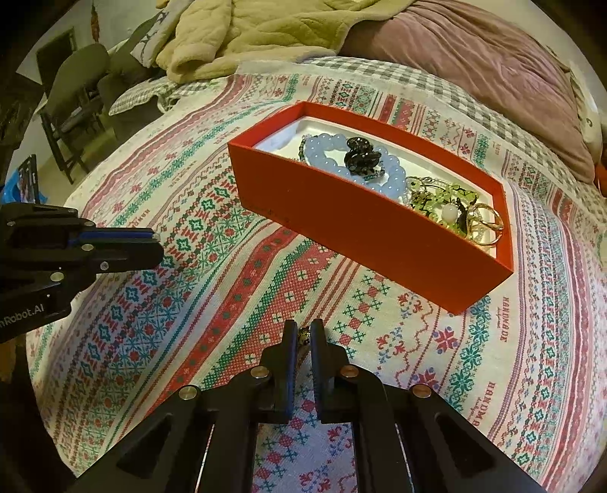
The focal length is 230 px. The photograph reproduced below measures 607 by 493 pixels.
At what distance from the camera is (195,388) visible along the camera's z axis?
2.60 inches

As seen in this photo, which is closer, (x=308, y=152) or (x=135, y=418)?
(x=135, y=418)

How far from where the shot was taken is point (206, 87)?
386 millimetres

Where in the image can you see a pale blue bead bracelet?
(334, 152)

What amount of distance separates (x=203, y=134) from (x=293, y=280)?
22.7 centimetres

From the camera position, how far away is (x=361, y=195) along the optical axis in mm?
106

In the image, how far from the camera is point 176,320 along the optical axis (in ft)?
0.414

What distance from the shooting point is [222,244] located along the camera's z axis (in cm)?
15.3

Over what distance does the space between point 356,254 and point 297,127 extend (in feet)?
0.384

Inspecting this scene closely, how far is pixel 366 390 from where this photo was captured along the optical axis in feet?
0.227

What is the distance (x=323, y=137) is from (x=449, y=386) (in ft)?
0.620

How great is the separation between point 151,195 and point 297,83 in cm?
28.7

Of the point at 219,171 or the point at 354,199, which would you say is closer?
the point at 354,199

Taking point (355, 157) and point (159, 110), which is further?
point (159, 110)

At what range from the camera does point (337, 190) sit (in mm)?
112

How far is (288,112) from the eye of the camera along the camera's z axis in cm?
15.8

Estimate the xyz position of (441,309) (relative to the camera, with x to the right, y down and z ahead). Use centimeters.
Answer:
(8.8, 2.7, 13.0)

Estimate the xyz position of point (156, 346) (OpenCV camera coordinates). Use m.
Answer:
(-0.091, 0.049, 0.117)
